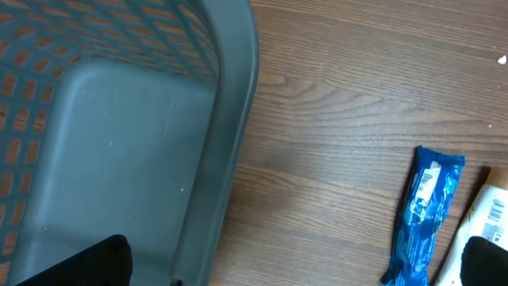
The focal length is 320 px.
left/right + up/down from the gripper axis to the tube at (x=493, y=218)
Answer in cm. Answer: right 24.1 cm and down 17.2 cm
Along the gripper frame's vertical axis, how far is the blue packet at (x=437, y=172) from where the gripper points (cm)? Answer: down 12.9 cm
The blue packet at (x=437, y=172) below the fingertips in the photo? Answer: no
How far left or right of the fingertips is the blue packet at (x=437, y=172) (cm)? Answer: right 17.9 cm
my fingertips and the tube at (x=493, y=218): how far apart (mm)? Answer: 371 mm
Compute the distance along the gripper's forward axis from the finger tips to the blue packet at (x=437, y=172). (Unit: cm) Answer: 25.9 cm
